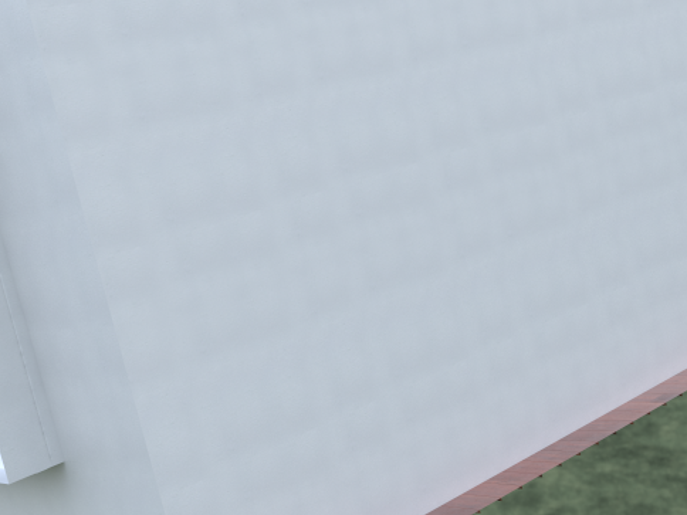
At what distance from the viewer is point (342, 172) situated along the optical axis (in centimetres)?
544

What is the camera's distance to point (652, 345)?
6764 millimetres

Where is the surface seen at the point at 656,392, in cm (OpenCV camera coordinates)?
(163, 70, 663)

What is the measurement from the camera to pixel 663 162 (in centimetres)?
696

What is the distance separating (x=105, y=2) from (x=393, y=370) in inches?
79.4

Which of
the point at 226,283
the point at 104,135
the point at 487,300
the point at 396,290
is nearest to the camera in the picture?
the point at 104,135

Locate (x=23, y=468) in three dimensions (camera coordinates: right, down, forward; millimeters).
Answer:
(-1312, 867, 5111)

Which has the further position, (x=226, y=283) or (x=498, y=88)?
(x=498, y=88)

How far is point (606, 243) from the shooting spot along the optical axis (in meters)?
6.58

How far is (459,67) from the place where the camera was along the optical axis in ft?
19.6

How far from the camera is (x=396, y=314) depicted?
558 centimetres

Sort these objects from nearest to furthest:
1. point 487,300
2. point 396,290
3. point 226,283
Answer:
point 226,283 < point 396,290 < point 487,300

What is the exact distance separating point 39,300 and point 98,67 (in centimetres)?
100

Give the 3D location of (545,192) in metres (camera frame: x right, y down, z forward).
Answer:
(1.01, -0.33, 6.30)

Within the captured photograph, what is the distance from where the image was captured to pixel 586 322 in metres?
6.43

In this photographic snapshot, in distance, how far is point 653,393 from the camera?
21.7 feet

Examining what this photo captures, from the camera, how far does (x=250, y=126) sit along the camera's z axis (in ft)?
16.8

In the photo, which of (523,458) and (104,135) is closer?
(104,135)

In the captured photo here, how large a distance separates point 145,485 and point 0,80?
5.43 feet

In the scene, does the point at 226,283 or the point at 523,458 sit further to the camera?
the point at 523,458

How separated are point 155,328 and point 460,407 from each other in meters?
1.68

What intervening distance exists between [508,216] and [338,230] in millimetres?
1088

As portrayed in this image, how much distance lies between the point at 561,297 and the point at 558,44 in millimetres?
1291
